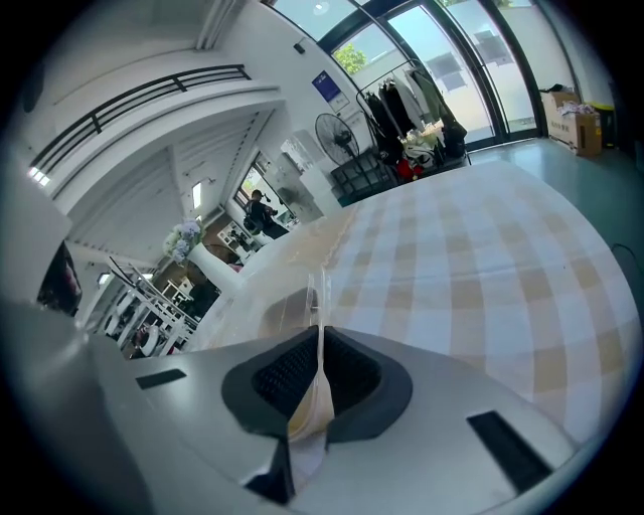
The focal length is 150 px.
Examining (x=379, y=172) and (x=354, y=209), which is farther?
(x=379, y=172)

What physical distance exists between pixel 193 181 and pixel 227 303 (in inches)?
161.10

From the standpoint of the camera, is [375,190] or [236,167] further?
[236,167]

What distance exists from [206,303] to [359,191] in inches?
135.80

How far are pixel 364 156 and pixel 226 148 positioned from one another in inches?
126.61

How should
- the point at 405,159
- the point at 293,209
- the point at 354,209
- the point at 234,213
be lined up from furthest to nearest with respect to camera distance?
the point at 234,213
the point at 293,209
the point at 405,159
the point at 354,209

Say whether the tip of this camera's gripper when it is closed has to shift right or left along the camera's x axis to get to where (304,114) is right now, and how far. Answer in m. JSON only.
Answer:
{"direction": "left", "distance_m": 0.321}

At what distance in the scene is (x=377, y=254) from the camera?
0.246 m

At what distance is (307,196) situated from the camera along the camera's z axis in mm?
3156

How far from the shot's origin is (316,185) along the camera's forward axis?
278.8 centimetres

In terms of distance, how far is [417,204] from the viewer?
0.901ft

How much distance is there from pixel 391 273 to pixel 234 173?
5.743 metres

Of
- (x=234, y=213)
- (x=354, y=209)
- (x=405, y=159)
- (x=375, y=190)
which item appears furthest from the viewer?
(x=234, y=213)

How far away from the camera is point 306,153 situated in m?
2.551

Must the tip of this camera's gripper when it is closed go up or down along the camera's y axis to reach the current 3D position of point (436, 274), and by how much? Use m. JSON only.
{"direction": "up", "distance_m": 0.029}

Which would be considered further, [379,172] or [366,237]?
[379,172]

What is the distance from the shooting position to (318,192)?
2.894m

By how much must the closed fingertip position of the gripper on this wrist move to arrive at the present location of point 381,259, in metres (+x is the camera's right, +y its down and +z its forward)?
(0.103, -0.045, 0.126)

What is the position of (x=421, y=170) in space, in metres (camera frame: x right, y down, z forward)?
(1.535, -1.290, 1.931)

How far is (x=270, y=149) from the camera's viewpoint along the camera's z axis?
10.490 feet

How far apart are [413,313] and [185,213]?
17.307ft

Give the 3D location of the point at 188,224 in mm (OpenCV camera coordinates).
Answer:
(-479, -105, 440)

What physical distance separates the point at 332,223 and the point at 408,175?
2376mm

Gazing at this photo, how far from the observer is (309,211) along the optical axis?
11.326ft

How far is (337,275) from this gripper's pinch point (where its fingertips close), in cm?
17.0

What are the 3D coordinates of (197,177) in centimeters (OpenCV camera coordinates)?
(-304.7, -188.0, 289.0)

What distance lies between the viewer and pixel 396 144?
1.888 m
